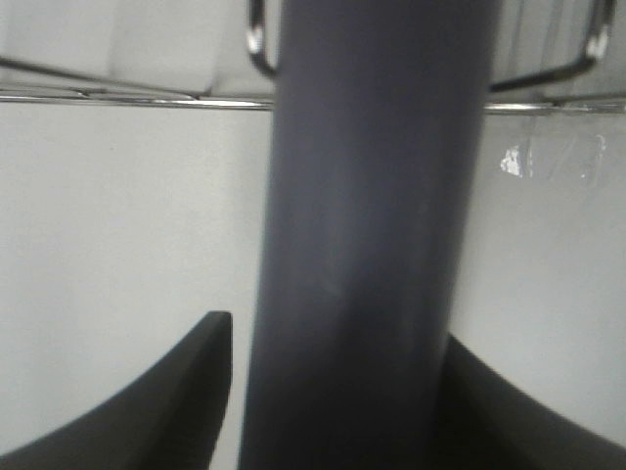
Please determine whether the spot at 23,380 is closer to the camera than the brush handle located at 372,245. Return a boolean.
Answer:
False
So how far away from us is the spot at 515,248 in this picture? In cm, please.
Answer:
17.4
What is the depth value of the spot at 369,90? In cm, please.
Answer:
9.0
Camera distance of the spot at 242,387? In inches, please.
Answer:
8.0
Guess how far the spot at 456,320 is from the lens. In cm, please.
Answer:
18.4
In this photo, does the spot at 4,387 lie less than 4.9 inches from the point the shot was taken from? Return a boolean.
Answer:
False
